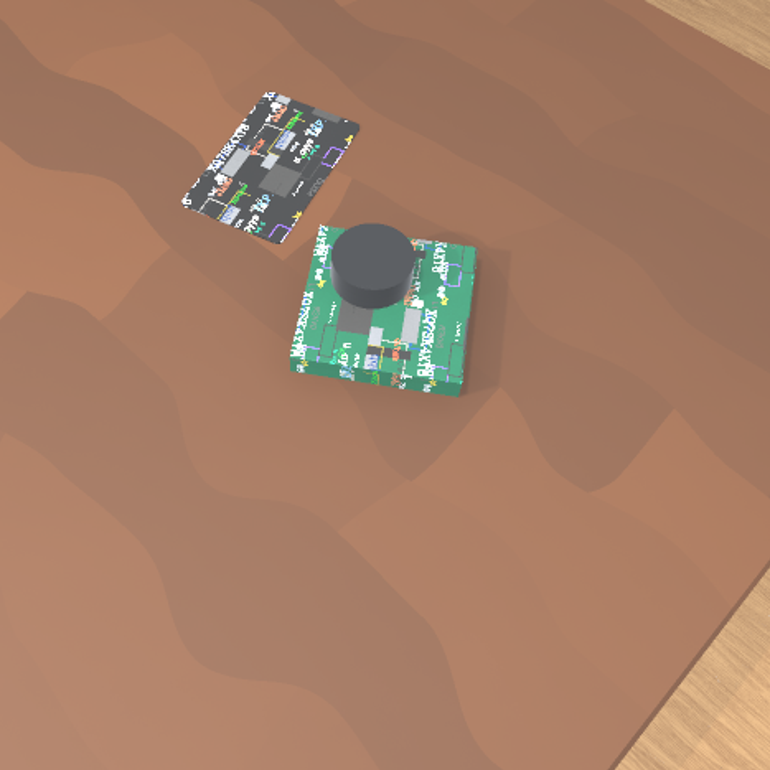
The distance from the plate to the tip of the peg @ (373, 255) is 0.5in.
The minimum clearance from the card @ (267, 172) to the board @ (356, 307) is 0.6in.
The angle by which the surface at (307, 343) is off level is 0 degrees.
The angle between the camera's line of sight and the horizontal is 60 degrees.
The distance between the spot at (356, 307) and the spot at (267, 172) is 3.8in.
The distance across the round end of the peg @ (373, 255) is 1.4in.
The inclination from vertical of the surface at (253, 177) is 90 degrees.
